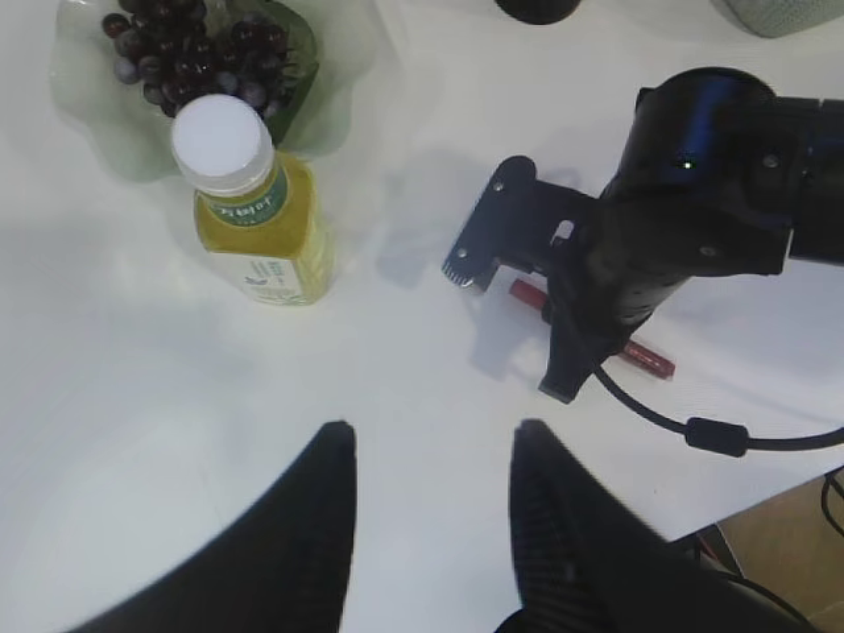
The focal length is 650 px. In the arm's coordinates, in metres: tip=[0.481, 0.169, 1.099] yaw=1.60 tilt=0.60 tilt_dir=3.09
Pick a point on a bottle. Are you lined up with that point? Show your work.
Bottle: pixel (265, 236)
Where the gripper would land if lowered straight down: (400, 448)
Gap right in the picture ≈ -0.074 m
Gap up in the picture ≈ 0.108 m
Picture right, in the arm's axes = (cos(yaw), sin(yaw)) = (cos(1.60), sin(1.60)) = (-0.029, 1.000)
Picture up, in the arm's axes = (-sin(yaw), cos(yaw)) = (-1.000, -0.029)
Move = gap right × picture right + gap up × picture up = -0.074 × (-0.029, 1.000) + 0.108 × (-1.000, -0.029) = (-0.106, -0.077) m
Goal = tip + move = (0.481, 0.169) + (-0.106, -0.077) = (0.375, 0.092) m
Length of the move = √((-0.106)² + (-0.077)²) = 0.131 m
Lined up (within 0.02 m)? 0.131 ≥ 0.02, so no
